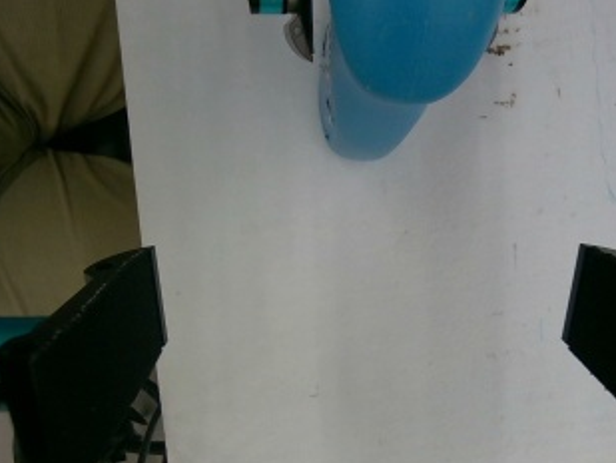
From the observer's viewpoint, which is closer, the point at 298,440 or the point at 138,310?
the point at 138,310

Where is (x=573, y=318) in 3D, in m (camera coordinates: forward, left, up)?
(0.095, -0.059, -0.019)

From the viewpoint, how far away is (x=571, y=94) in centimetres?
27.4

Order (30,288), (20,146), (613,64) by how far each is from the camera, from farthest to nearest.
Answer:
(20,146) > (30,288) > (613,64)

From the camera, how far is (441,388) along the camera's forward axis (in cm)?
27.7

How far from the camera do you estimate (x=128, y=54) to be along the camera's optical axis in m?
0.278

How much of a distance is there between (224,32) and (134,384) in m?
0.247

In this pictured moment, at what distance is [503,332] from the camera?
10.86 inches

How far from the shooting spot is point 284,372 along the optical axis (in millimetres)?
278

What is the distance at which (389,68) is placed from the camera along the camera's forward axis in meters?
0.125

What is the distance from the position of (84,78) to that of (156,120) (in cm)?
20.9

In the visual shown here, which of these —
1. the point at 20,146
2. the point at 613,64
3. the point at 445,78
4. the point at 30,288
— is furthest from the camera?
the point at 20,146

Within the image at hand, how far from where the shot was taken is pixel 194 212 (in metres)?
0.278

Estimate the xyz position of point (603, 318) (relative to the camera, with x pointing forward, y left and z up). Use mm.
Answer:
(86, -60, -18)

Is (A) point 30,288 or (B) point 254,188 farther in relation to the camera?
(A) point 30,288

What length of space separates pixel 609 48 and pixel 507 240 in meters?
0.139

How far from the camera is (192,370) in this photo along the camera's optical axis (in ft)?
0.914

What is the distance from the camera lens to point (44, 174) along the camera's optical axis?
41.7 cm

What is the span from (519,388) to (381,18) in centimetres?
25.4

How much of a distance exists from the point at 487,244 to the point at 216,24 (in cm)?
22.3

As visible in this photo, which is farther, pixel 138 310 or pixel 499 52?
pixel 499 52

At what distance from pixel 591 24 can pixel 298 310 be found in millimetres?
262

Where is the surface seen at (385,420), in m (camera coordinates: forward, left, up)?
(0.277, -0.050, -0.122)
